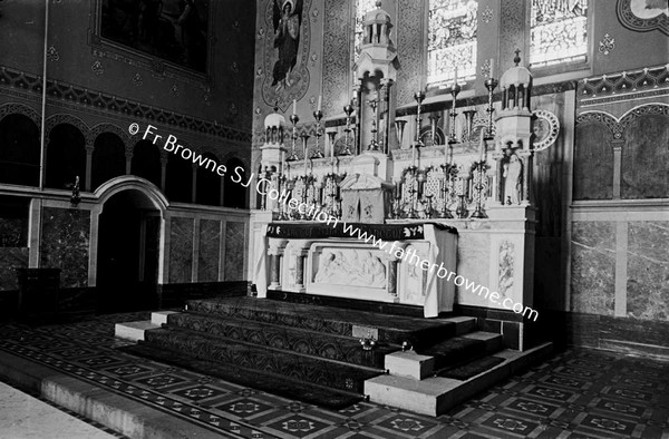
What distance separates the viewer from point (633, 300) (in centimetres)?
744

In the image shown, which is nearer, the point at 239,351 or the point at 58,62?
the point at 239,351

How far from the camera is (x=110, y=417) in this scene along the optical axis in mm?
4148

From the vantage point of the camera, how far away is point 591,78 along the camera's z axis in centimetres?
803

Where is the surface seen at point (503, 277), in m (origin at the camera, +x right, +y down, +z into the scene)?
(2.12, 0.73, 6.52)

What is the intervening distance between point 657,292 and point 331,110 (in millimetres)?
7022

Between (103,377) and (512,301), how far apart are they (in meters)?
4.70

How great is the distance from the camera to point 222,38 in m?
12.3

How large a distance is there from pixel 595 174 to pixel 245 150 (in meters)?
7.94

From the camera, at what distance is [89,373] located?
5.25 m

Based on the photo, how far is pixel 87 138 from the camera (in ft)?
32.0

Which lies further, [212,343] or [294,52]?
[294,52]

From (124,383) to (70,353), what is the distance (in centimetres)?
165

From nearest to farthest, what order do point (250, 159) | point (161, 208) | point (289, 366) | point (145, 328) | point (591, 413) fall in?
point (591, 413) < point (289, 366) < point (145, 328) < point (161, 208) < point (250, 159)

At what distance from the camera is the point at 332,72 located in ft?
37.5

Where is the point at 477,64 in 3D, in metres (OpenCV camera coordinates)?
(2.53, -2.75, 9.20)

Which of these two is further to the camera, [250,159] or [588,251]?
[250,159]

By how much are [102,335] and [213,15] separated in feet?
26.1

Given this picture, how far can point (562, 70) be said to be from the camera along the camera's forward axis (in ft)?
27.3

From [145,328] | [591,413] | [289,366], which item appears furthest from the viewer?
[145,328]

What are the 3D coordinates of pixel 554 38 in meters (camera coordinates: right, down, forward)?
(3.60, -2.97, 8.52)

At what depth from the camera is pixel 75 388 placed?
183 inches

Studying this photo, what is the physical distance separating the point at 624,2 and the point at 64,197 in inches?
382
